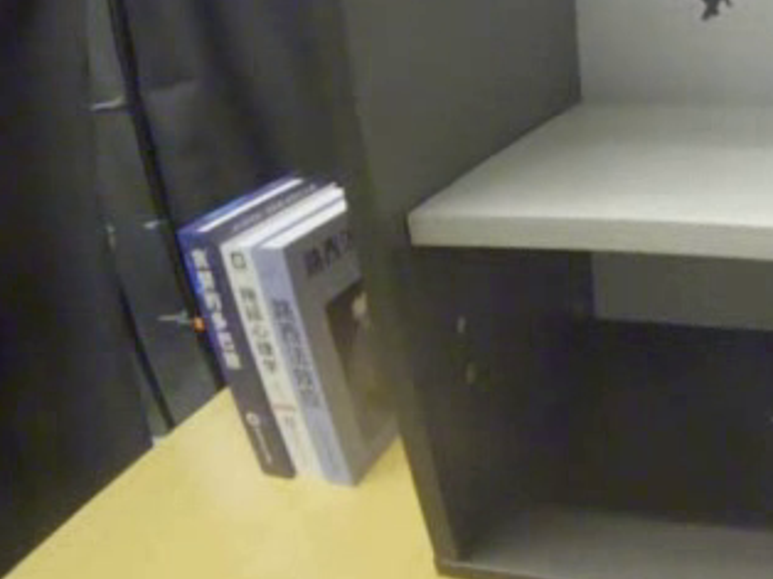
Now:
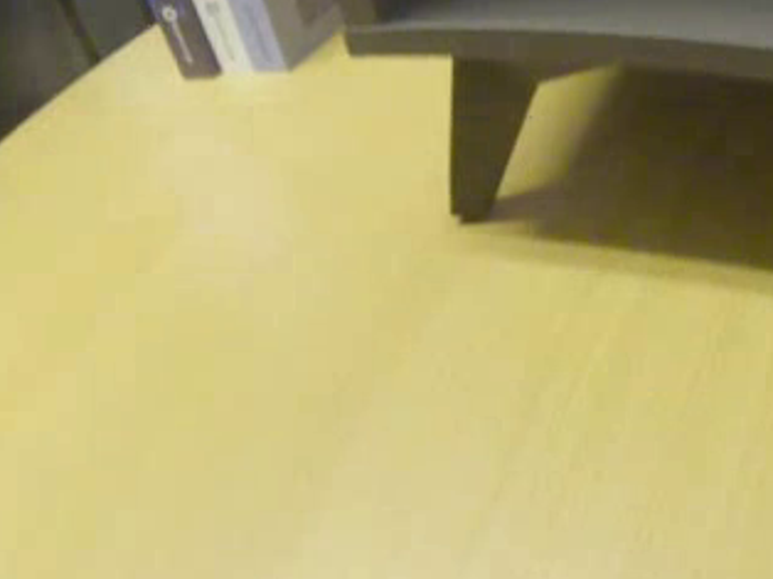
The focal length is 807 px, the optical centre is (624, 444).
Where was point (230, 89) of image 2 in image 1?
[305, 493]
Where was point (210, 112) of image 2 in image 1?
[290, 513]
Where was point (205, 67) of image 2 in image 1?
[282, 468]
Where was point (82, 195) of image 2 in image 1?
[190, 573]
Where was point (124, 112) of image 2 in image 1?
[213, 491]
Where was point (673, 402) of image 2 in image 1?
out of view
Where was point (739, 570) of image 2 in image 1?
out of view
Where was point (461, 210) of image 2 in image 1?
out of view
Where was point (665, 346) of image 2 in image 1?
out of view
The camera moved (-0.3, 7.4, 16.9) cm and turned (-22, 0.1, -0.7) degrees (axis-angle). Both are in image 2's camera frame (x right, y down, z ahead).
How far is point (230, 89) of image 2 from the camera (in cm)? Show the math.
In image 1: (305, 493)
Lens distortion: too large to triangulate
Depth by eye ≈ 45.9 cm
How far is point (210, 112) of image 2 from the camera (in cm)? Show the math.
In image 1: (290, 513)
Lens distortion: too large to triangulate
Depth by eye ≈ 44.6 cm
